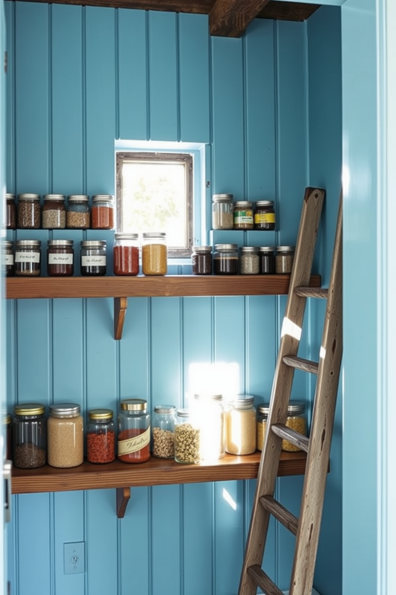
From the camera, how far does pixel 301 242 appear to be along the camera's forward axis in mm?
2393

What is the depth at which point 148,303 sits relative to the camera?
247 centimetres

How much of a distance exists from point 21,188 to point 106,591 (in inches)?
56.9

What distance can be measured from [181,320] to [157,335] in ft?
0.34

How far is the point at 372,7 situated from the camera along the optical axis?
57.8 inches

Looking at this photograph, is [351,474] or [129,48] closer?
[351,474]

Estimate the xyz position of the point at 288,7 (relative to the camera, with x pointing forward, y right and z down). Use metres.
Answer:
(2.49, 0.33, -1.05)

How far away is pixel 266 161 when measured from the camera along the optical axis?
2.56 meters

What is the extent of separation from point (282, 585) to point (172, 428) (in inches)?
30.9

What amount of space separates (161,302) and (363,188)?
3.71 feet

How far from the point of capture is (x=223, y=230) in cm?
249

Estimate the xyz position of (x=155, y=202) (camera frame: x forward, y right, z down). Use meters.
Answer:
(2.58, -0.16, -0.35)

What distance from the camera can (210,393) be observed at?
2408 mm

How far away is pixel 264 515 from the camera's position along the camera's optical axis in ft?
7.55

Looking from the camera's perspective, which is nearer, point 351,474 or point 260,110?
point 351,474

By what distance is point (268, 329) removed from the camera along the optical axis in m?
2.59

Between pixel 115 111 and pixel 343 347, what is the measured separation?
128cm

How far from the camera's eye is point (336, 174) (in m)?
2.37

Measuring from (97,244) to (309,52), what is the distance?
1092 mm

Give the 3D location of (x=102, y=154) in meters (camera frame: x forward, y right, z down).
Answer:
(2.40, -0.33, -0.50)
